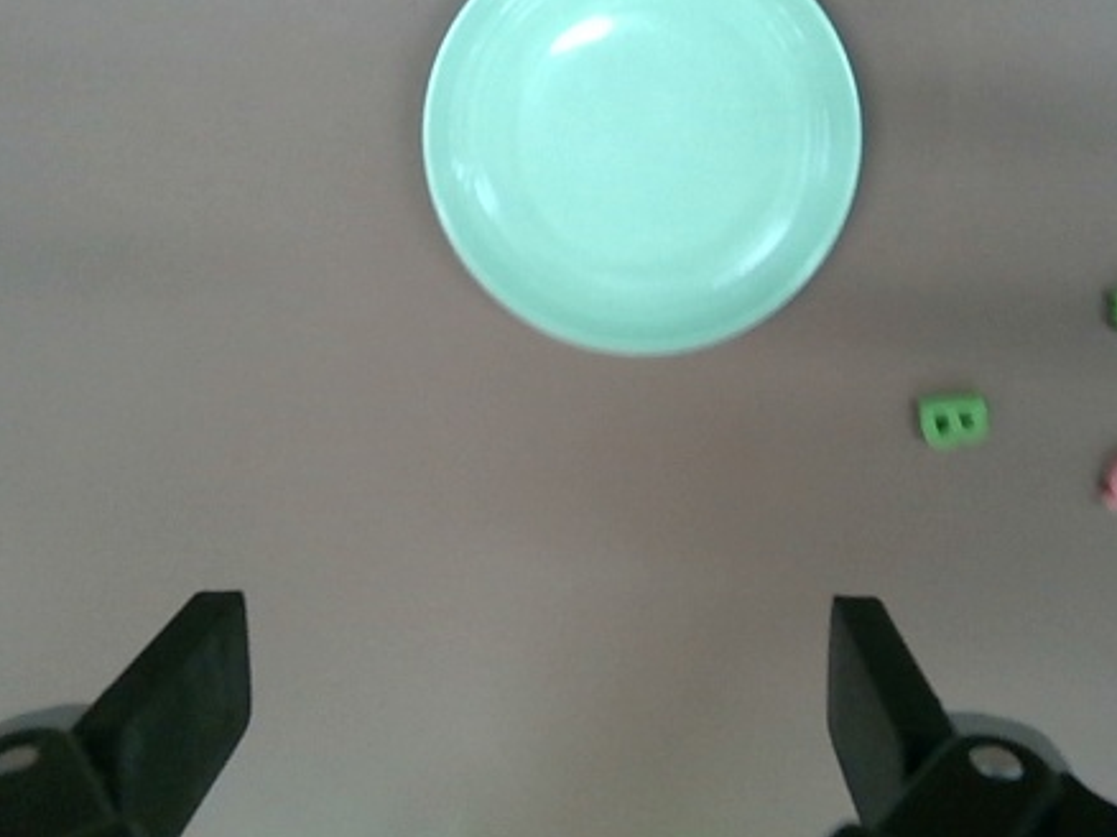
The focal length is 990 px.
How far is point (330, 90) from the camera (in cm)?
48.0
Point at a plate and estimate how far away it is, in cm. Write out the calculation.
Pixel: (646, 123)
Edge pixels: (424, 135), (860, 135)
Size in the image = 860 - 424 = 436 px
True size ≈ 19.8 cm
Distance from the camera = focal length × true size / size in the image = 990 × 19.8 / 436 = 45.0 cm
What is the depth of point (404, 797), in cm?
59.6
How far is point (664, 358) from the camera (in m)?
0.505
